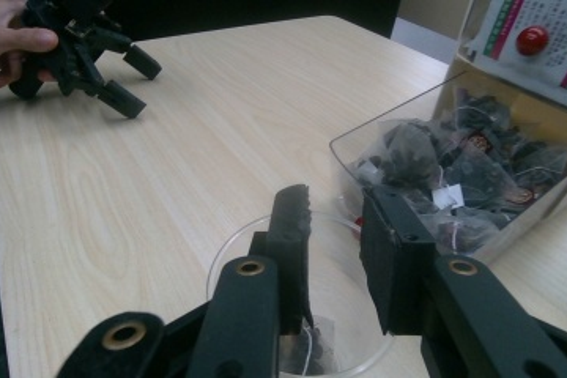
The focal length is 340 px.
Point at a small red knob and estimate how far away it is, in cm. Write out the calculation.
Location: (533, 37)
Edges: (523, 31), (541, 49)
Apparent span = sqrt((541 - 523)^2 + (49 - 31)^2) = 25 px
Real span ≈ 1.5 cm
Distance = focal length * real span / apparent span = 340 * 1.5 / 25 = 20.4 cm
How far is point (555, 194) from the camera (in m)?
0.224
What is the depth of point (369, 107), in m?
0.415
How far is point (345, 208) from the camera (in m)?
0.269
